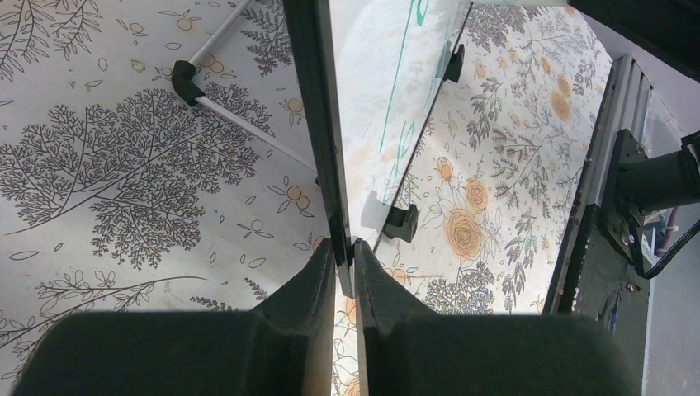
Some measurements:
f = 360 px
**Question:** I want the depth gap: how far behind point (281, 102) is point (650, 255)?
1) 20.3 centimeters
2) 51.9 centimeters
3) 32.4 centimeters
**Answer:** 1

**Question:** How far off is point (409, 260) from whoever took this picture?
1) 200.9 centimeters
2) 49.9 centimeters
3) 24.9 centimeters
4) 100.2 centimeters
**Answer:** 3

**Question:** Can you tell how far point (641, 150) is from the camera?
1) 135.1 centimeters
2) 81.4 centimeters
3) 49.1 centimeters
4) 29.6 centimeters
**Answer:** 3

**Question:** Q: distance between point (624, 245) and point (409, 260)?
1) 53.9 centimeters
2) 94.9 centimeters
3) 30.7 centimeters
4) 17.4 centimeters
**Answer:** 3

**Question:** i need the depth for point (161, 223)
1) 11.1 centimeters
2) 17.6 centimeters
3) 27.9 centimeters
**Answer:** 2

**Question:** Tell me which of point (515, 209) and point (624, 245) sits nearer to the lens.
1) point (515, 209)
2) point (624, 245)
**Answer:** 1

